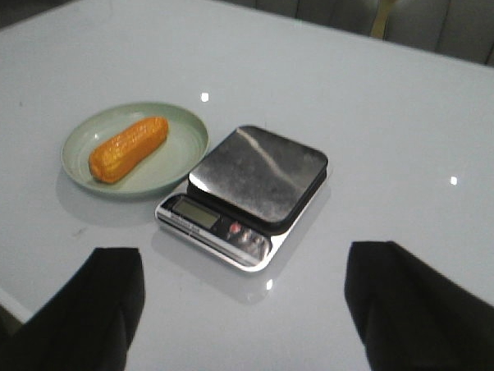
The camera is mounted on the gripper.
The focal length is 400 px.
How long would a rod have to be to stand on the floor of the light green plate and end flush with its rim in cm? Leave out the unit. 2
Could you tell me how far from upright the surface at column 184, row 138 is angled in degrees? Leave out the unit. 79
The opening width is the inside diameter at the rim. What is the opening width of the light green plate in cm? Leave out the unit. 19
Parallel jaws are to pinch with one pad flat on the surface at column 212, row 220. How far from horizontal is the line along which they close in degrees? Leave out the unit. 88
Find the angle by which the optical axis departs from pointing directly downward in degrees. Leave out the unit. 46
